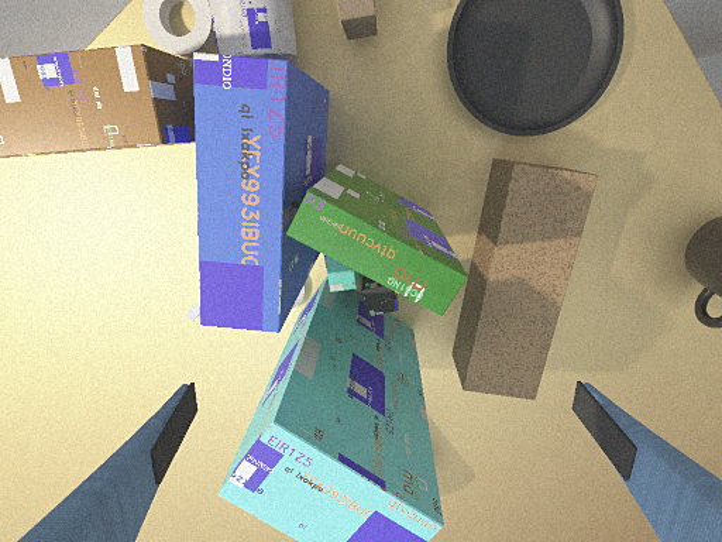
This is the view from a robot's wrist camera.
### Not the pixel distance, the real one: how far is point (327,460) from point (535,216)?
About 25.7cm.

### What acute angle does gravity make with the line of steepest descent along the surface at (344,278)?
About 90 deg.

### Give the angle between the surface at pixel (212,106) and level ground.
About 0 deg.

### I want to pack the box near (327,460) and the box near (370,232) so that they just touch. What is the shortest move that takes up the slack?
About 7.7cm.

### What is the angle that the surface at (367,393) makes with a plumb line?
About 0 deg.

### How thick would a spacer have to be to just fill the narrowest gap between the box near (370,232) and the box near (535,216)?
About 4.9cm.

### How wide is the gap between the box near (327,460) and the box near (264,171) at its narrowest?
About 2.3cm.

